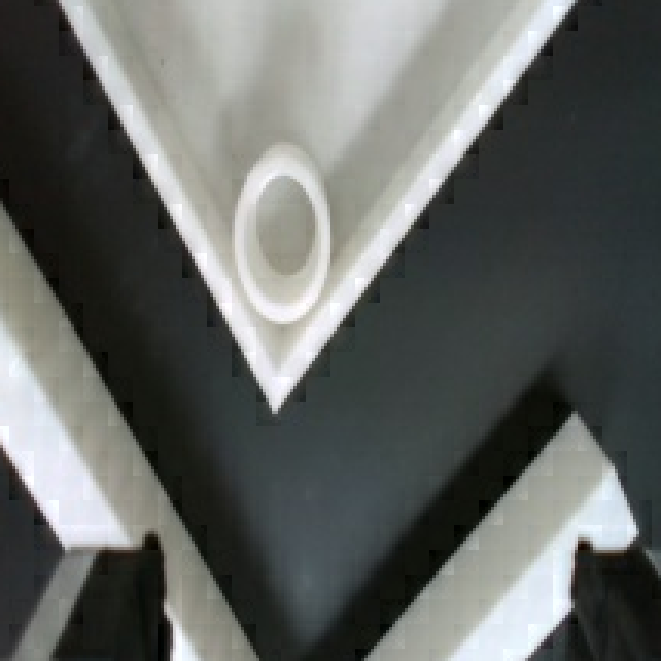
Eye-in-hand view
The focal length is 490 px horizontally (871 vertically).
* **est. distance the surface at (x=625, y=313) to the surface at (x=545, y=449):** 4.4 cm
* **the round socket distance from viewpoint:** 18.7 cm
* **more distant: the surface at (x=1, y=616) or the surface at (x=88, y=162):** The surface at (x=1, y=616)
